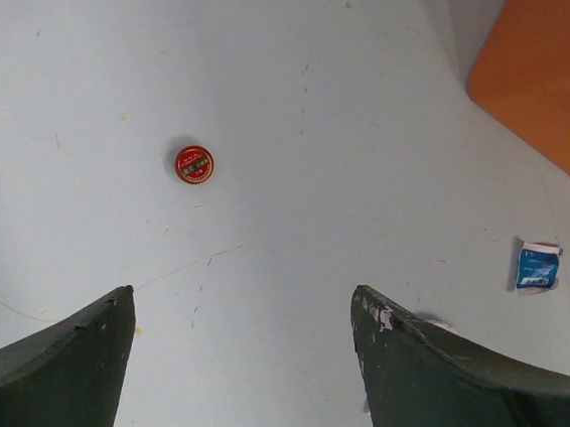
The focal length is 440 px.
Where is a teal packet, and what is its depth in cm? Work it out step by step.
Position in the image: (540, 256)
Edges: (535, 293), (542, 244)
Span in pixels = sqrt((542 - 535)^2 + (293 - 244)^2) = 49 px
Physical span ≈ 4.4 cm
Depth = focal length * physical span / span in pixels = 440 * 4.4 / 49 = 39.5 cm
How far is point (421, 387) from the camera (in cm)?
9.0
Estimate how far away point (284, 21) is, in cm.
30.7
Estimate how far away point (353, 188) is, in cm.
33.1
